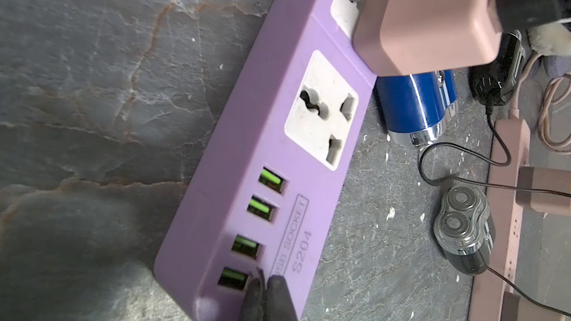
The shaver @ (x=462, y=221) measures 5 cm across.
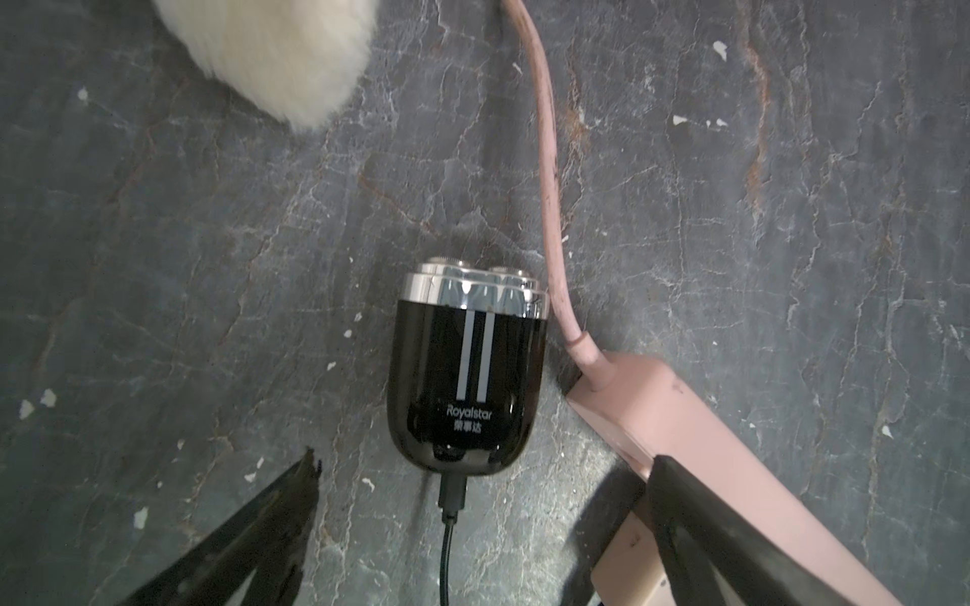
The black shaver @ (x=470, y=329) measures 5 cm across.
